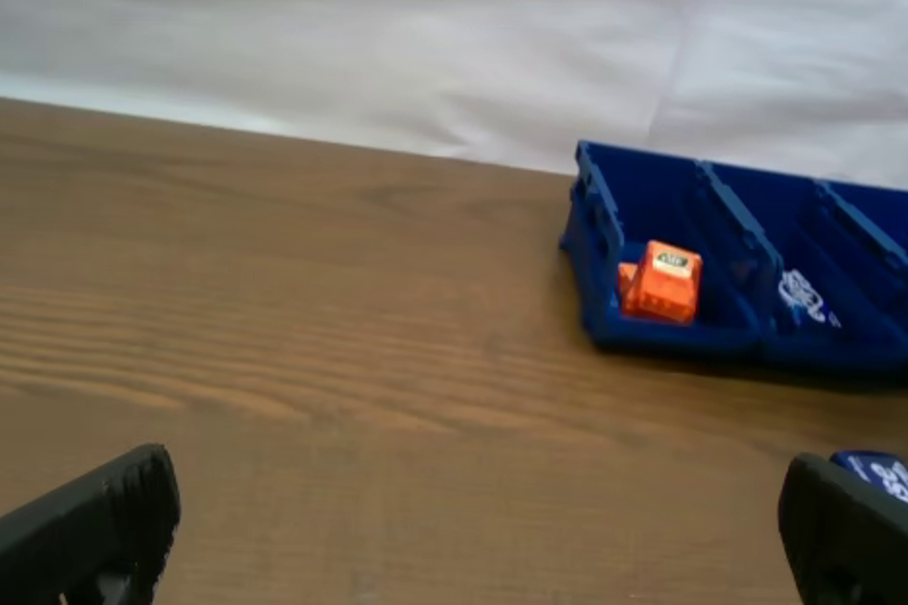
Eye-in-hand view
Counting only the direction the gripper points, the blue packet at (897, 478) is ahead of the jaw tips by 16.9 cm.
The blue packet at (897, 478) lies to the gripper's right.
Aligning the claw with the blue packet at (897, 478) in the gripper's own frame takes 20.4 cm to the right and 16.1 cm down.
